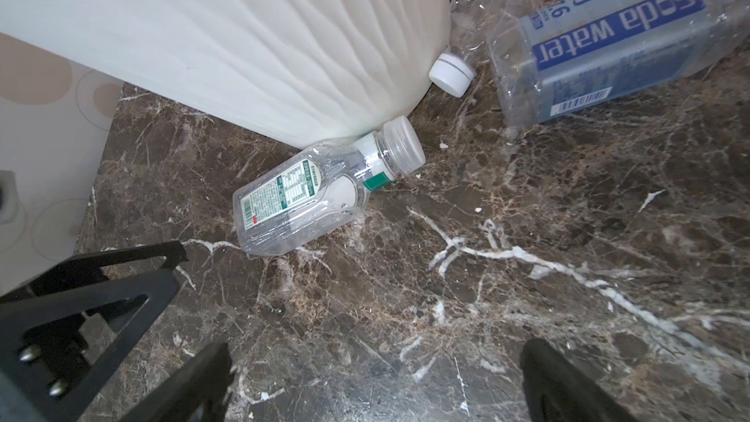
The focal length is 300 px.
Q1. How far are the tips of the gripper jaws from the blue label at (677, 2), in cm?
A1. My estimate: 21.4 cm.

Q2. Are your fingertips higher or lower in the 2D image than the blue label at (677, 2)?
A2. In the 2D image, the fingertips appear lower than the blue label at (677, 2).

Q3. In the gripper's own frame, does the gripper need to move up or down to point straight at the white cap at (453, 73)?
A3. To aim directly at the white cap at (453, 73), the end effector must shift, in its own frame, up.

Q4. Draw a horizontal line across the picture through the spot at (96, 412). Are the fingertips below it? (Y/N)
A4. N.

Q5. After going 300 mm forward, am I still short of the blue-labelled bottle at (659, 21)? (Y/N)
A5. N.

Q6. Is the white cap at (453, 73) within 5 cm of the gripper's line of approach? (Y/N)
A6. N.

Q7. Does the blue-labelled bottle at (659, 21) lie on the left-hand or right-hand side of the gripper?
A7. I'm going with right.

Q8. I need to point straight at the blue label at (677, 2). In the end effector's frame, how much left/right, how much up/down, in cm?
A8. The sideways and vertical offset from the gripper's axis to the blue label at (677, 2) is 15.5 cm right and 9.6 cm up.

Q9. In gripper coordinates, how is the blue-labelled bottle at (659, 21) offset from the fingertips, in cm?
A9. The gripper should go 14.8 cm right, 8.8 cm up and 11.0 cm forward.

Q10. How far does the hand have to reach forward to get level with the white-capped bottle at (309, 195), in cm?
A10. Approx. 13.5 cm.

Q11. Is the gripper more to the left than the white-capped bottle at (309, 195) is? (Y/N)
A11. N.

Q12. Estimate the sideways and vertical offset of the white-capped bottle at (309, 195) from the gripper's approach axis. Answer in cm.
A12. The alignment correction needed for the white-capped bottle at (309, 195) in the end effector's frame is 4.7 cm left and 2.0 cm down.

